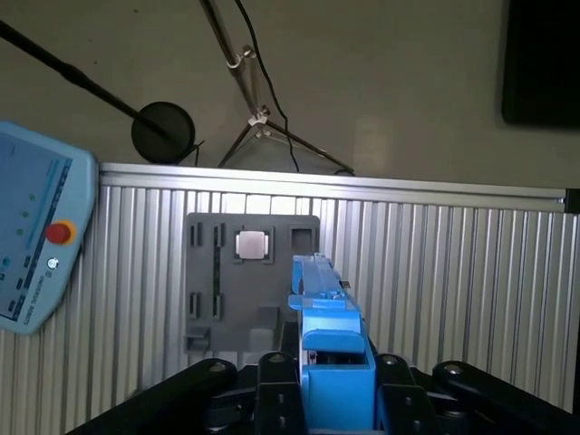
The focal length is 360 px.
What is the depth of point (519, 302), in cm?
56.3
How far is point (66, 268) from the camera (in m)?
0.52
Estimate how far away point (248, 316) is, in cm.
55.4
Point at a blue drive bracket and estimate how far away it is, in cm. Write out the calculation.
Pixel: (337, 362)
Edge pixels: (300, 347), (367, 337)
Apparent span = sqrt((367 - 300)^2 + (347 - 337)^2) = 68 px
Real span: about 2.0 cm
Depth = focal length * real span / apparent span = 360 * 2.0 / 68 = 10.6 cm
